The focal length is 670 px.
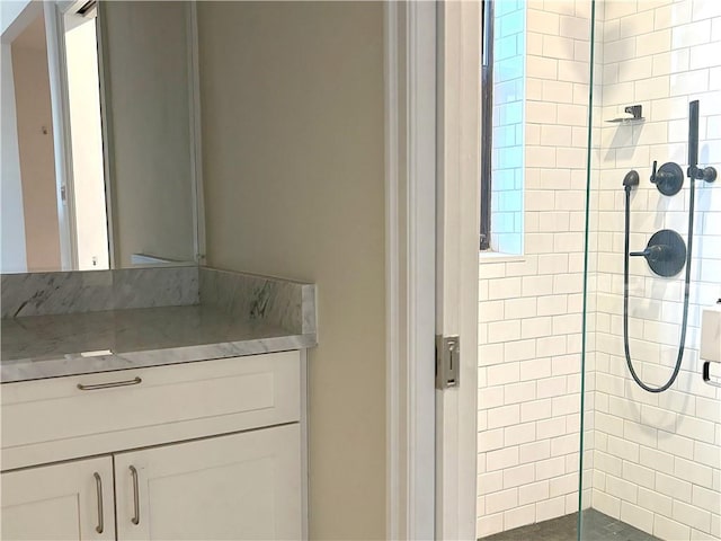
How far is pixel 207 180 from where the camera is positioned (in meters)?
2.00

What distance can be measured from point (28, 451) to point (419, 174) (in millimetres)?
884

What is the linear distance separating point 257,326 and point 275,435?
0.27 m

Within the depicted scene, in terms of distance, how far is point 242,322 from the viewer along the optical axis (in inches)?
65.6

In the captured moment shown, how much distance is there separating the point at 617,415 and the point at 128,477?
163 cm

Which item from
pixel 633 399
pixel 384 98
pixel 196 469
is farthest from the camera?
pixel 633 399

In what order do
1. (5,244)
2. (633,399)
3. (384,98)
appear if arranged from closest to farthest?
(384,98) → (5,244) → (633,399)

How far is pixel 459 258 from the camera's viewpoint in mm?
1181

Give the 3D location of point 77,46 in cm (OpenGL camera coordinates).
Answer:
(-78, 62, -185)

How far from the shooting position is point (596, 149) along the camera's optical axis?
2.24m

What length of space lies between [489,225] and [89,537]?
1.77 m

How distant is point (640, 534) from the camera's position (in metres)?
2.28

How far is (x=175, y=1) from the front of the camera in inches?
78.1

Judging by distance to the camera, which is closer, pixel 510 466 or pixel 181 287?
pixel 181 287

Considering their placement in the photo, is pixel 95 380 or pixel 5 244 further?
pixel 5 244

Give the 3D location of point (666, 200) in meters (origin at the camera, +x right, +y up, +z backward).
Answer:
(0.97, 0.22, -2.14)

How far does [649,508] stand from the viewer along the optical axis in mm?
2270

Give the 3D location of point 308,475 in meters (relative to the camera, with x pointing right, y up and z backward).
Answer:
(-0.12, -0.47, -1.54)

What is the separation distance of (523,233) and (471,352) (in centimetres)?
136

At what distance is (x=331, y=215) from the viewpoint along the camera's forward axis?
1.39 m

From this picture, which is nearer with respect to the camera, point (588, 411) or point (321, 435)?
point (321, 435)

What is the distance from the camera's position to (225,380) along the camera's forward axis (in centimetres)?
142

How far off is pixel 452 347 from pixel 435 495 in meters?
0.28
